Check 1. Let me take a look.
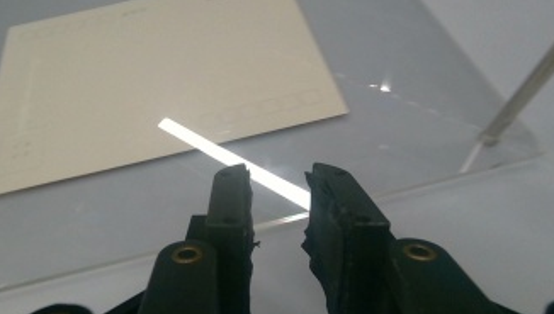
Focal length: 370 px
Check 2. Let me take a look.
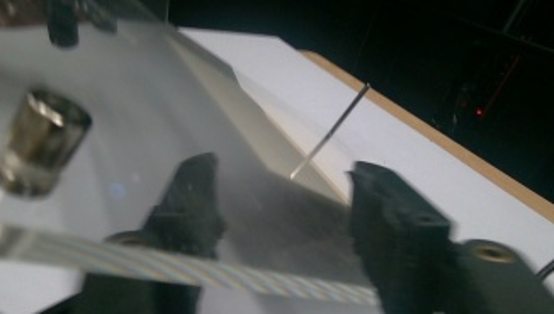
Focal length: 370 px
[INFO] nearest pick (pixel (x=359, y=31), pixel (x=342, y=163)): pixel (x=342, y=163)
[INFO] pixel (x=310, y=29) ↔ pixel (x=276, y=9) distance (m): 0.181
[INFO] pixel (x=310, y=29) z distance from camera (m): 1.273
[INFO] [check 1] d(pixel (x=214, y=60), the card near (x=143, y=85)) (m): 0.043
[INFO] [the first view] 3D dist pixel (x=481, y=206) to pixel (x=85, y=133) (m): 0.188
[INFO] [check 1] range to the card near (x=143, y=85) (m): 0.202
